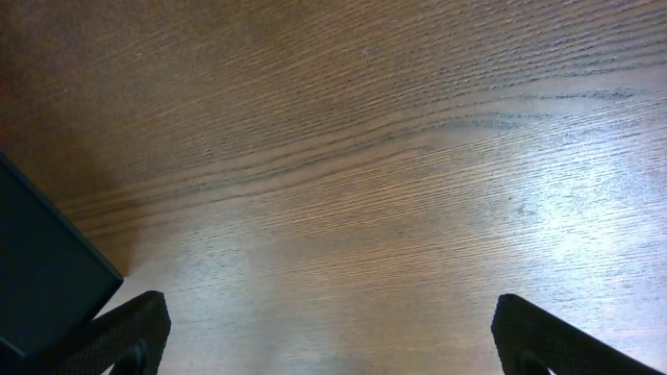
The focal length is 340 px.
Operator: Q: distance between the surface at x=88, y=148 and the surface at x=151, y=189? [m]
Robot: It comes to 0.048 meters.
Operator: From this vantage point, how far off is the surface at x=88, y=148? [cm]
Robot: Its depth is about 22.4 centimeters.
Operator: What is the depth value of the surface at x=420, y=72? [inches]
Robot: Approximately 6.7 inches.
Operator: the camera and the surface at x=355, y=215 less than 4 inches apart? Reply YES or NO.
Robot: NO
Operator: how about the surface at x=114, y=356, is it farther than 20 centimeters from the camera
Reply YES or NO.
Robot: NO
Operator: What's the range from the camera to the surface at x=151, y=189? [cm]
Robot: Approximately 23.5 centimeters.
